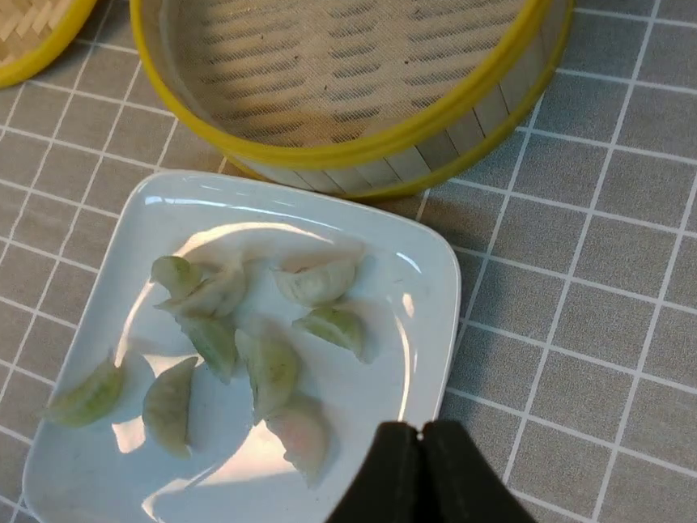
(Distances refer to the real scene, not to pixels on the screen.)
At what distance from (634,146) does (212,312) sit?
0.262 meters

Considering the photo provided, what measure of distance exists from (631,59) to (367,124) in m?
0.153

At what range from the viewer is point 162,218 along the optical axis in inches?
19.62

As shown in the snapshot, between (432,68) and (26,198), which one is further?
(26,198)

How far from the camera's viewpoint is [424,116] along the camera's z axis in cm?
37.6

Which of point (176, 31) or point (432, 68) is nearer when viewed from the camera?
point (432, 68)

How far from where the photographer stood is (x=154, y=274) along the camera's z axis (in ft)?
1.539

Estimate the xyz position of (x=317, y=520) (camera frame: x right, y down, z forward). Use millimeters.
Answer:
(-17, 143, 405)

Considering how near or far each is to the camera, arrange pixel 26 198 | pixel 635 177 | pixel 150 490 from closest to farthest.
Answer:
pixel 635 177 → pixel 150 490 → pixel 26 198

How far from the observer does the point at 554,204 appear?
0.404 metres

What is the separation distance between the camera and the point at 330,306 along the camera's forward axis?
0.433 m

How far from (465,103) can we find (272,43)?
0.522 feet

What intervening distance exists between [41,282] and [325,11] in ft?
0.919

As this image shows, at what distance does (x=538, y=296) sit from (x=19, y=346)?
0.366 meters

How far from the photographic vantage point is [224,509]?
430mm

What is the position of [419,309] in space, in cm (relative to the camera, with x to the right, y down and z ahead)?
(4.0, 2.7, 40.7)

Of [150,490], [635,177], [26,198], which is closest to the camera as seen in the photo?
[635,177]

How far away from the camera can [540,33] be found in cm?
37.9

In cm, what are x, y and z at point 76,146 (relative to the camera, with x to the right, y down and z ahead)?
(-20.2, -8.5, 56.8)

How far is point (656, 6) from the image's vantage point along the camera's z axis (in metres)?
0.412

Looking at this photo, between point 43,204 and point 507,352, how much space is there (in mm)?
369

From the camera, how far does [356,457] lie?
0.405 metres
